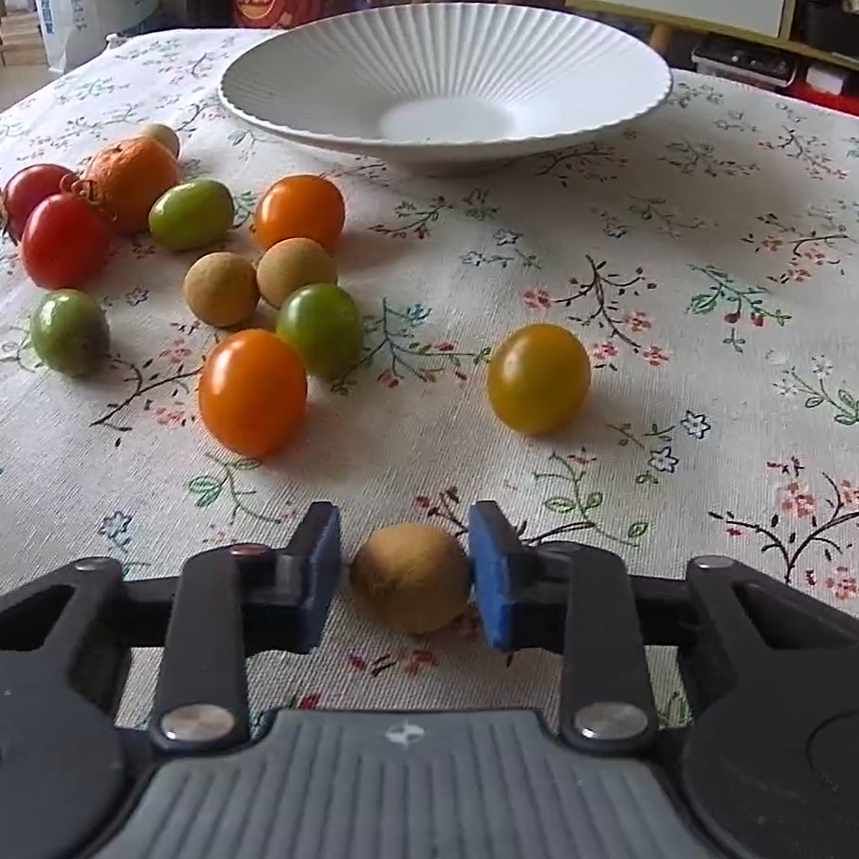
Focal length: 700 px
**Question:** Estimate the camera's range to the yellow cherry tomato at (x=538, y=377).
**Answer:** Roughly 0.186 m from the viewpoint.

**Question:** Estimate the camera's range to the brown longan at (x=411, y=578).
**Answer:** Roughly 0.139 m from the viewpoint.

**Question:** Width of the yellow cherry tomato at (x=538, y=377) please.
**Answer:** Best guess: 0.029 m.

